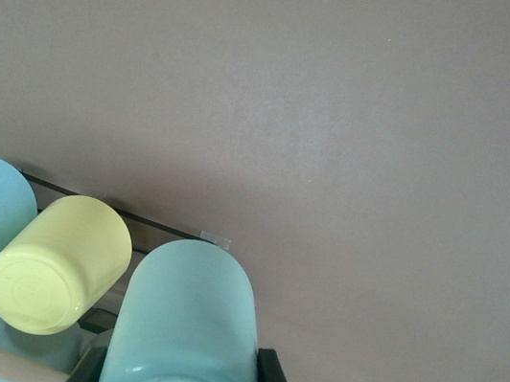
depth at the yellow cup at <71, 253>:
20.5 centimetres
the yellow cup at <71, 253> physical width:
5.8 centimetres
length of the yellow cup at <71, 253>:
9.3 centimetres
